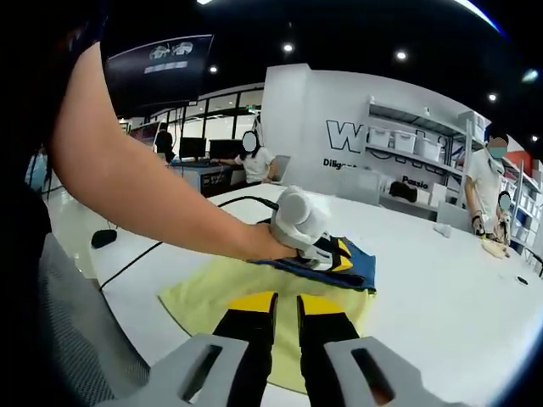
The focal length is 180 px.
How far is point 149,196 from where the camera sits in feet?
0.432

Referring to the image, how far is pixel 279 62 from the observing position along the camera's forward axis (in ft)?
7.605

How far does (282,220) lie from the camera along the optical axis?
229mm

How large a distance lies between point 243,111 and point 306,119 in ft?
5.367

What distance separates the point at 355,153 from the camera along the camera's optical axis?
243.5 centimetres

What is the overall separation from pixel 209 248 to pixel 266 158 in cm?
204.2

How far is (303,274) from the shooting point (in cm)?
35.4

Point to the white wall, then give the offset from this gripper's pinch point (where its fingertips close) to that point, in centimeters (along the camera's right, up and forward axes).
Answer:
[339, 119], offset (87.5, 148.8, 225.0)

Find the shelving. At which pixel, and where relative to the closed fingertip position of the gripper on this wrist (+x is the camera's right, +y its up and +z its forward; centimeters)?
(425, 161), offset (166.0, 64.9, 139.9)

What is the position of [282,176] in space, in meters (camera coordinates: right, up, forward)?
(0.003, 0.448, 2.221)

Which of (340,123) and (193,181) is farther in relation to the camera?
(340,123)

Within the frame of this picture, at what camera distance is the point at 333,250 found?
0.303 m

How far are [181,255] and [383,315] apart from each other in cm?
45.0

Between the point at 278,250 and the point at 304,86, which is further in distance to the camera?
the point at 304,86

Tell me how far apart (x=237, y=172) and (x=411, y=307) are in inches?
97.26

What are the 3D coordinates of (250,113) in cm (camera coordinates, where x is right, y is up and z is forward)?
(-65.7, 209.4, 331.8)

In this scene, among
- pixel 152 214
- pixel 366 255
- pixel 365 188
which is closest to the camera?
pixel 152 214

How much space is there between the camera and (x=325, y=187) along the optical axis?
2.747 m

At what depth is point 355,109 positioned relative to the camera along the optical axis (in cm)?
223.8
